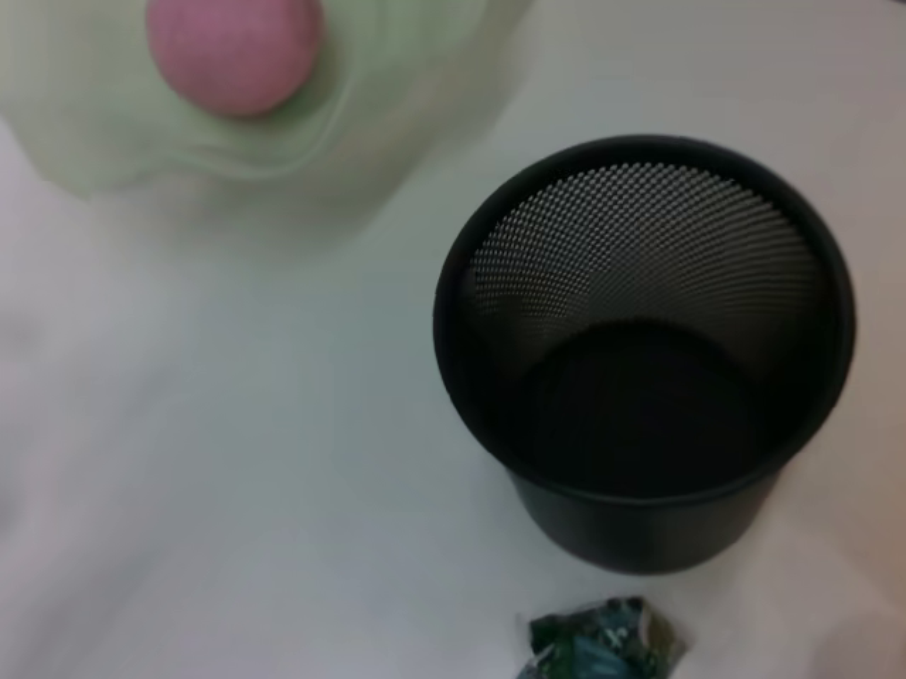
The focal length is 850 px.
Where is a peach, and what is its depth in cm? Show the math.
Pixel: (232, 51)
Endpoints: (153, 58), (314, 58)
Span in the image = 314 − 153 = 161 px
Actual span ≈ 5.5 cm
Depth = focal length × actual span ÷ span in the image = 850 × 5.5 ÷ 161 = 29.0 cm
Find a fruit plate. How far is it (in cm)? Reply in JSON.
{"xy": [101, 142], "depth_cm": 34.6}
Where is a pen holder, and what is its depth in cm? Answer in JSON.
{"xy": [643, 355], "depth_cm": 27.1}
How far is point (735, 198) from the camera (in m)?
0.200
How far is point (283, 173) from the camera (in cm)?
33.0
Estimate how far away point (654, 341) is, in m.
0.271
